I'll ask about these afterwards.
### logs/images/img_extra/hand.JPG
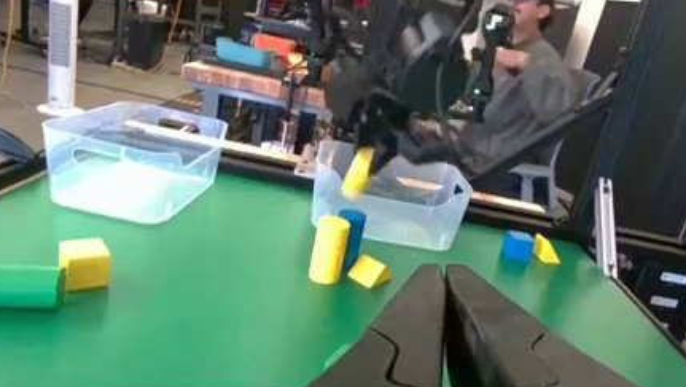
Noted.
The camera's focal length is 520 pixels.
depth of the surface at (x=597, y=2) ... 12.3 ft.
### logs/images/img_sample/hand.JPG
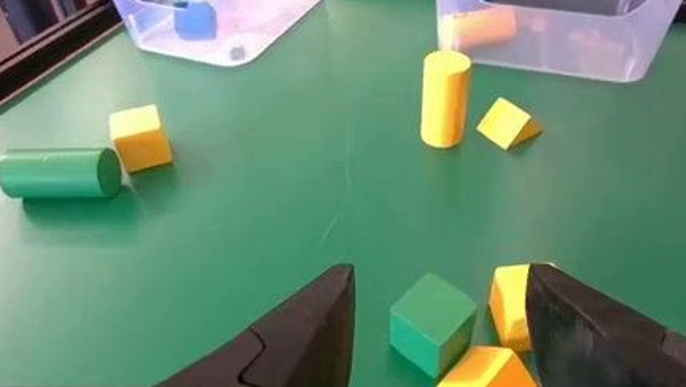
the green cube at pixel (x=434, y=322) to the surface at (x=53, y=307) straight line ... 0.7 ft.
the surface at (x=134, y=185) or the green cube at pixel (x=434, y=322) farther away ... The surface at (x=134, y=185).
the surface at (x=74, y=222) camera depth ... 1.1 ft.
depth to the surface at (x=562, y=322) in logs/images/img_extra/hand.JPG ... 1.7 ft.
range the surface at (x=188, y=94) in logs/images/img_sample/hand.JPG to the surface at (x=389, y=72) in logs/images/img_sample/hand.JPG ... 0.5 ft.
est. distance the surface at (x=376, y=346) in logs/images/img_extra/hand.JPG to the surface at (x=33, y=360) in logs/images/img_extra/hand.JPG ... 1.2 ft.
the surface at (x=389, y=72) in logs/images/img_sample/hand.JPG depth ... 1.5 ft.
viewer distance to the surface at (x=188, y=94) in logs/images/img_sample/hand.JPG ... 1.4 ft.
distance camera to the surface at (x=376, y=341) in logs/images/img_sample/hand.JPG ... 0.8 ft.
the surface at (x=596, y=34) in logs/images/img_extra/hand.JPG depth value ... 11.7 ft.
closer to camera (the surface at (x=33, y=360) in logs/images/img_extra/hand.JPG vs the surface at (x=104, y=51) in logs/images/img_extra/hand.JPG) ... The surface at (x=33, y=360) in logs/images/img_extra/hand.JPG.
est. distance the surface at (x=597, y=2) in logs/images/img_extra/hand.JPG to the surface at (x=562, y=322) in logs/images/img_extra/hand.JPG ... 13.1 ft.
